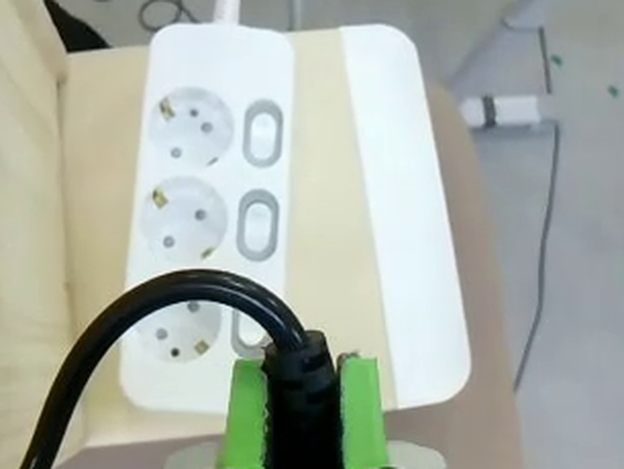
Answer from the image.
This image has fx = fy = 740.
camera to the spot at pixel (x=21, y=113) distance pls The depth is 0.28m.
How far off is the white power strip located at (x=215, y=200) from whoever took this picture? 0.32m or so.
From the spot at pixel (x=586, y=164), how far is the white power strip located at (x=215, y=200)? Estimated: 1.27m.
